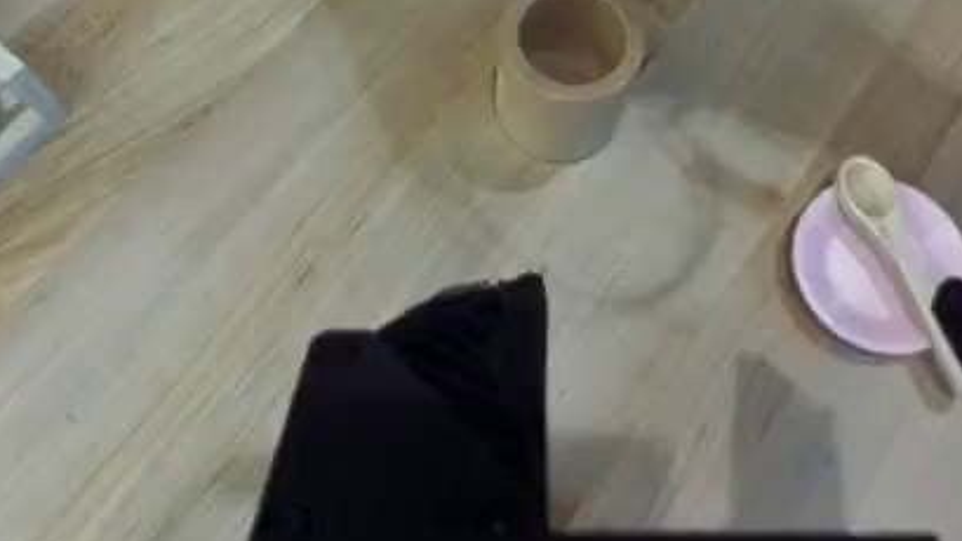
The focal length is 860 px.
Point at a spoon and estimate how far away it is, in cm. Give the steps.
Location: (866, 182)
Opposite edges: (850, 157), (958, 395)
Size in the image = √((958 − 850)² + (395 − 157)²) = 261 px
Actual size ≈ 11.0 cm
Distance from the camera = focal length × actual size ÷ size in the image = 860 × 11.0 ÷ 261 = 36.2 cm
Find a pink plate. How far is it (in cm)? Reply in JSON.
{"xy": [845, 285], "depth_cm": 37.2}
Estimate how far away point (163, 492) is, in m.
0.323
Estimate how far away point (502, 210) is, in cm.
37.3
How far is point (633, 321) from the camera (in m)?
0.362
